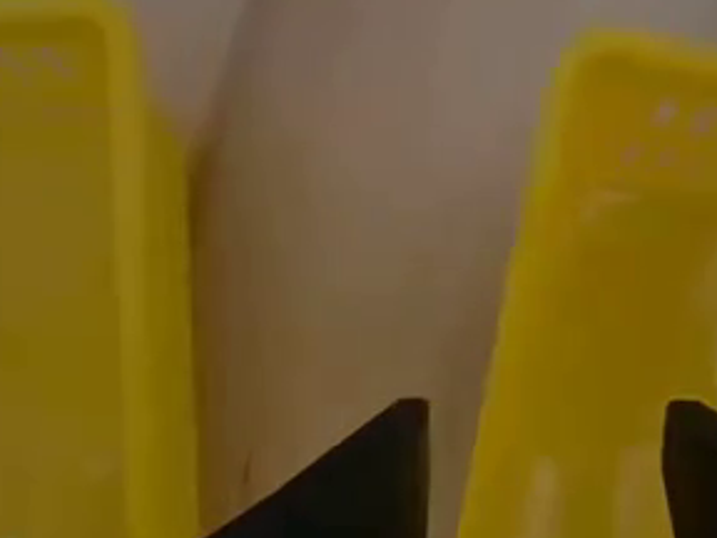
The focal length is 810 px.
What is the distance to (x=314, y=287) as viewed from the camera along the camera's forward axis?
0.184m

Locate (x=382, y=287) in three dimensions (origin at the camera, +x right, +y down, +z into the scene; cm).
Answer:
(0.6, 0.4, 18.2)

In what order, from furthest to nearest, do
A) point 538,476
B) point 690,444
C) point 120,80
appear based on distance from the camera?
point 538,476, point 120,80, point 690,444

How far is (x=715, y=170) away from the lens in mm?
148

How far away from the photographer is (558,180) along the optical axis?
0.141 meters

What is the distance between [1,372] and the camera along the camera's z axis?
0.631ft

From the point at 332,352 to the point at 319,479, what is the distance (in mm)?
103

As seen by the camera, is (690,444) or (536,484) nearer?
(690,444)

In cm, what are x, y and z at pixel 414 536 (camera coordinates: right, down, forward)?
(0.6, 3.0, 9.0)

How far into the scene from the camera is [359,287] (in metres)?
0.183

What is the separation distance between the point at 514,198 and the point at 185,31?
0.082 m

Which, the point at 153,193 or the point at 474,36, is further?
the point at 474,36

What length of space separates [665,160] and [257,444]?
10.8 centimetres

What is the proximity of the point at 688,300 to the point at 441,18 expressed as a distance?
8.3cm

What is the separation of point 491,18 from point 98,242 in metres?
0.099

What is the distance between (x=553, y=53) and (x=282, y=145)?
0.064 meters

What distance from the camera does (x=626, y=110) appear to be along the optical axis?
0.136 metres

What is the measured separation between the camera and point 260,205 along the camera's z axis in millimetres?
186

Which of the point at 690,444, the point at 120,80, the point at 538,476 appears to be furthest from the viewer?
the point at 538,476

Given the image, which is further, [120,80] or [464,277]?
[464,277]

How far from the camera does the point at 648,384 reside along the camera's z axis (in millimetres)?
169

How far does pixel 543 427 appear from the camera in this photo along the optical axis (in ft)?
0.556

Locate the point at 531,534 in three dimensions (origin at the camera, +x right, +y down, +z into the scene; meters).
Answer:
(0.038, 0.058, 0.171)
